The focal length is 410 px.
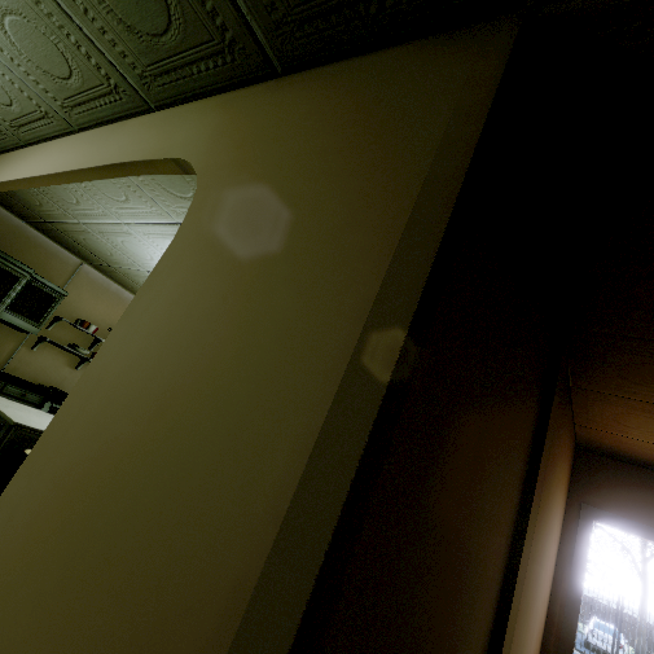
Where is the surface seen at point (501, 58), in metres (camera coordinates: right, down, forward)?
(0.49, -0.75, 1.10)

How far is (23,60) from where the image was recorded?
240 cm

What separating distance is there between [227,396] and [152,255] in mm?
4421

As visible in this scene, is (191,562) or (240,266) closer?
(191,562)

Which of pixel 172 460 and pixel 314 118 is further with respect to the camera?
pixel 314 118

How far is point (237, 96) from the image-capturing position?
6.16 ft

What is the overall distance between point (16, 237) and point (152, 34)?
5534 millimetres

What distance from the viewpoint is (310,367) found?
91 centimetres

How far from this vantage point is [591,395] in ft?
11.2

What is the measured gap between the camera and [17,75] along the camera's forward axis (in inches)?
102

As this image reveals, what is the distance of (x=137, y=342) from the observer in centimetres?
126

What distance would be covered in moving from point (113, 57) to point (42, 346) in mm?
5757

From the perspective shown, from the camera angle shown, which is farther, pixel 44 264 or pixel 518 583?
pixel 44 264

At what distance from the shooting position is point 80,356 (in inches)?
274

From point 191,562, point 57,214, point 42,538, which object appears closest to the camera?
point 191,562

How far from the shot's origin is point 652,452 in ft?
13.1

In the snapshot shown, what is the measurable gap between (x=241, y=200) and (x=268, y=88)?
0.72 m

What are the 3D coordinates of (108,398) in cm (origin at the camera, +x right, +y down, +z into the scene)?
(-62, 20, 119)

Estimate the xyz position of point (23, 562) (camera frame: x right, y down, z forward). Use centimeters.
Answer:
(-72, 55, 103)

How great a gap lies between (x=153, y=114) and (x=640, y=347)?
3.22 m

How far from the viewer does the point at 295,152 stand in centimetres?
138

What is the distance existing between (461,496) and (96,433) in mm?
1070

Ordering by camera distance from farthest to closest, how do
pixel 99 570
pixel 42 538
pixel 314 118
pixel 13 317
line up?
pixel 13 317 → pixel 314 118 → pixel 42 538 → pixel 99 570
